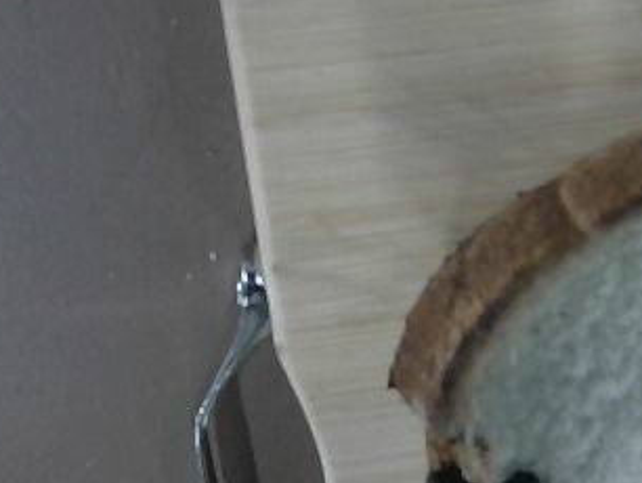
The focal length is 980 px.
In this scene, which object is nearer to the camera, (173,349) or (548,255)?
(548,255)

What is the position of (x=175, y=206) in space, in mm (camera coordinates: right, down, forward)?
(-25, -6, 169)

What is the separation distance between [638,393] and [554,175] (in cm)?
3.6

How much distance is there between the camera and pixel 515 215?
14.6cm

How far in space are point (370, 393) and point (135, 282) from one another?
46 millimetres

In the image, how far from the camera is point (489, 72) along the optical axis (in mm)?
144

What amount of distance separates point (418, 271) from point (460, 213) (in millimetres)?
13

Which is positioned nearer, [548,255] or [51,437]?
[548,255]

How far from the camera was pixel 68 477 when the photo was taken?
199 mm

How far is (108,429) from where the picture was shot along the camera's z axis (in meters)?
0.194

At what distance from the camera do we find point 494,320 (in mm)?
140

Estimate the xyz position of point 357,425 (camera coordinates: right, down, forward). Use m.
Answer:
(0.007, 0.033, 0.177)

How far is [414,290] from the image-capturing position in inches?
6.42

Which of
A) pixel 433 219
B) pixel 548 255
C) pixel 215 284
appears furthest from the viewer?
pixel 215 284

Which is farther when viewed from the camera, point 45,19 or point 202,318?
point 202,318

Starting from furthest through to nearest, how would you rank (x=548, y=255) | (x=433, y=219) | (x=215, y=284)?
1. (x=215, y=284)
2. (x=433, y=219)
3. (x=548, y=255)

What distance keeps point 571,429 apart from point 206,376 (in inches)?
2.82

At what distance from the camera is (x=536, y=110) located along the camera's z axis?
5.80 inches

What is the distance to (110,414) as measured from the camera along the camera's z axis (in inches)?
7.55

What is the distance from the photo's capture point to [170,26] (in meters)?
0.153

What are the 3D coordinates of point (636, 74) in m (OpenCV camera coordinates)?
(0.048, -0.026, 0.145)

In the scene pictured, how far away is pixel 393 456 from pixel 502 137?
2.60 inches
